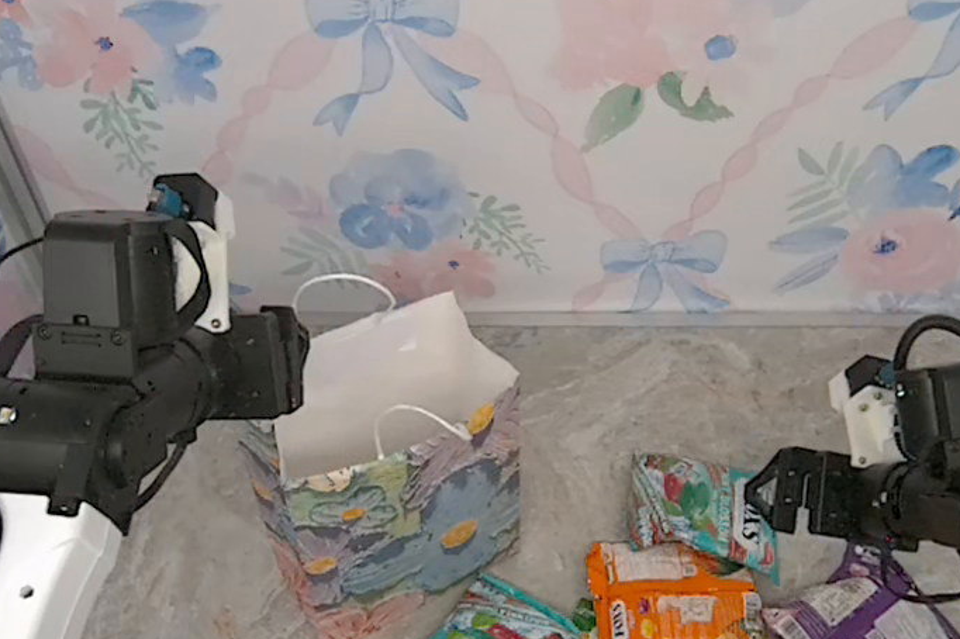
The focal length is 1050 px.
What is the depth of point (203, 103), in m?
1.049
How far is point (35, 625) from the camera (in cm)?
43.6
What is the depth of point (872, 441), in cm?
112.8
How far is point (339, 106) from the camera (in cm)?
106.1
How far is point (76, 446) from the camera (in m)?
0.464
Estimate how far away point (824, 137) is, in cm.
108.3
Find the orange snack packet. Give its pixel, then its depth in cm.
(680, 601), 95.8 cm
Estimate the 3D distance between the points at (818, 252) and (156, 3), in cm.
74.1
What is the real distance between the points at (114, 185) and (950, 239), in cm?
92.5
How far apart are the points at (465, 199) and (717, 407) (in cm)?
35.8
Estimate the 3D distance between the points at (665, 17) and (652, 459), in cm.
42.6
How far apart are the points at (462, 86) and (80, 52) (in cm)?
36.5
